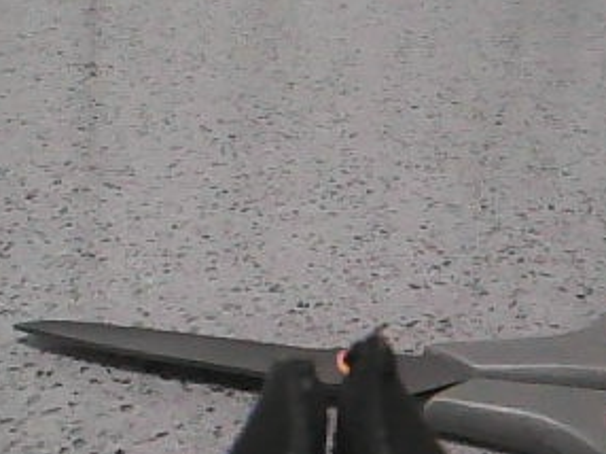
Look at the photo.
> In terms of depth, which comes first from the camera: the spot at pixel (x=541, y=418) or the spot at pixel (x=371, y=412)?
(A) the spot at pixel (x=371, y=412)
(B) the spot at pixel (x=541, y=418)
(A)
> How far from the camera would you say the whole scissors @ (x=545, y=382) is?
(A) 24 cm
(B) 38 cm
(A)
> From where this photo was taken, how far away is the spot at pixel (x=518, y=213)?
(A) 32 cm
(B) 49 cm
(A)
> How much distance separates the camera from the spot at pixel (x=524, y=223)?
(A) 31 cm
(B) 18 cm
(A)
